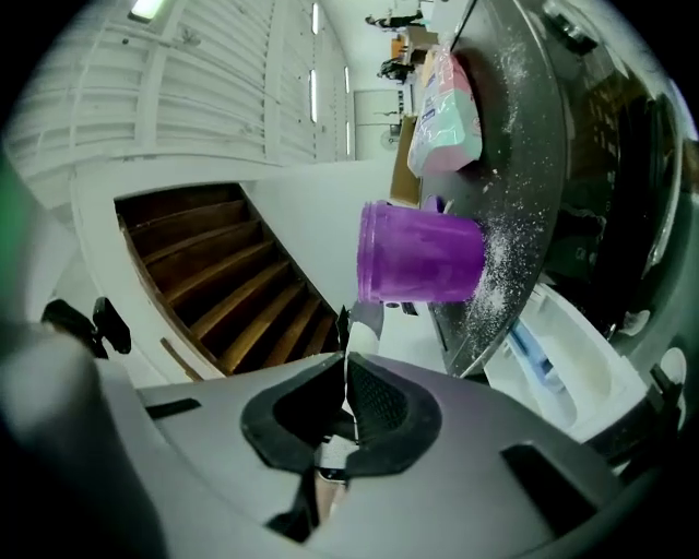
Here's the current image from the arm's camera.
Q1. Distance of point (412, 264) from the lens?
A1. around 18.8 centimeters

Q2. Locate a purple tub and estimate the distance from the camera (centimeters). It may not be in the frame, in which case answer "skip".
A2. (421, 261), 18.7 centimeters

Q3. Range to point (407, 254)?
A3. around 18.6 centimeters

